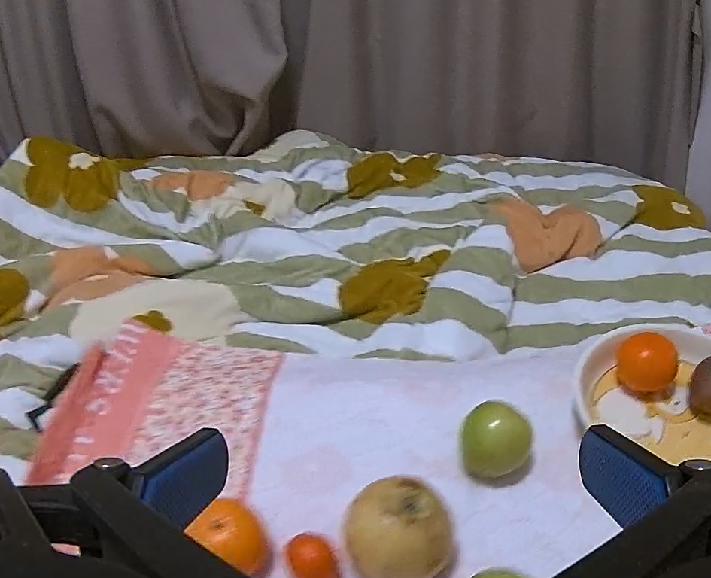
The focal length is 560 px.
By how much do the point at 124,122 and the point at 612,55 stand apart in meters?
1.341

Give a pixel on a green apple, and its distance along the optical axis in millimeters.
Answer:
(494,440), 377 millimeters

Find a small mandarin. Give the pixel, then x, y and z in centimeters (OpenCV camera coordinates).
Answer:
[312, 558], at (-2.9, 16.6, 31.8)

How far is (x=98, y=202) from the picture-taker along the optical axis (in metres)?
1.058

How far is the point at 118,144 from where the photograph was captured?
1.430 m

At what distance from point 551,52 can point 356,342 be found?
1.016 m

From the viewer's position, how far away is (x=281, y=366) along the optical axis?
0.537 m

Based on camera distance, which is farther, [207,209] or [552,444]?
[207,209]

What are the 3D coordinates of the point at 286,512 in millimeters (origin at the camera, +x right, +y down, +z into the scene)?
(-52, 160, 382)

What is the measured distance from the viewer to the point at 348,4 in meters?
1.291

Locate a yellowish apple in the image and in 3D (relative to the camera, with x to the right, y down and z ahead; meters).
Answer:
(399, 530), at (0.024, 0.140, 0.305)

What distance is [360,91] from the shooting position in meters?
1.464

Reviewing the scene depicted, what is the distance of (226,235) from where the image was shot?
1.060 m

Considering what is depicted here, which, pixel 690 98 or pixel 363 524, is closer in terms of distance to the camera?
pixel 363 524

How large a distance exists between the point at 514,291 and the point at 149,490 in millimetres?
875

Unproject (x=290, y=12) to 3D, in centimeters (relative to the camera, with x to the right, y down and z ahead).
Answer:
(-17.6, -70.6, 130.9)

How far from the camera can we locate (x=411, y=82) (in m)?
1.432

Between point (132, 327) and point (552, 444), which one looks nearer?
point (552, 444)

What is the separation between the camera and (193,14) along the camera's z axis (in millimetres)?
1228

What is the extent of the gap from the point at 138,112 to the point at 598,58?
1.258 meters
